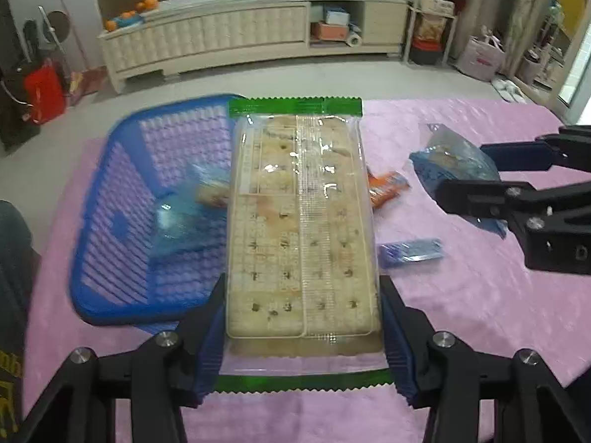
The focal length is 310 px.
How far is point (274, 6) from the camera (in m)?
1.29
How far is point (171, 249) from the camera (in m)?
0.33
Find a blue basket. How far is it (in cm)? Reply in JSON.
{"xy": [117, 287], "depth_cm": 24.0}
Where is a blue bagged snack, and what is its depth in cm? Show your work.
Pixel: (191, 215)
Edges: (187, 251), (194, 164)
Span in the image = √((194 - 187)² + (251 - 164)²) = 87 px
Real span ≈ 9.9 cm
Distance = focal length × real span / span in the image = 310 × 9.9 / 87 = 35.3 cm
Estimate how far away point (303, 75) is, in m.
1.46
